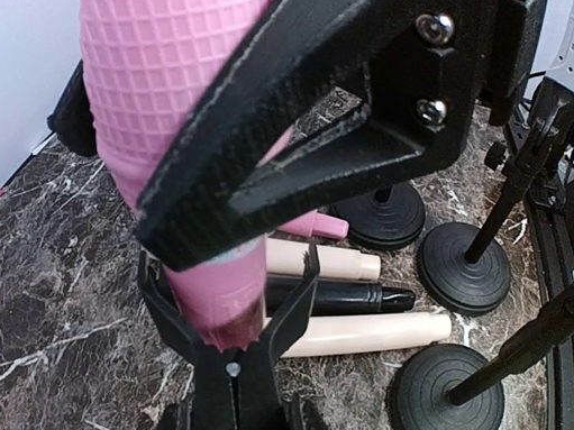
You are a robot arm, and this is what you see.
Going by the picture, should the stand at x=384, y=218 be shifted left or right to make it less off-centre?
left
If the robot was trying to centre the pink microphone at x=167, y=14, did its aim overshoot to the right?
yes
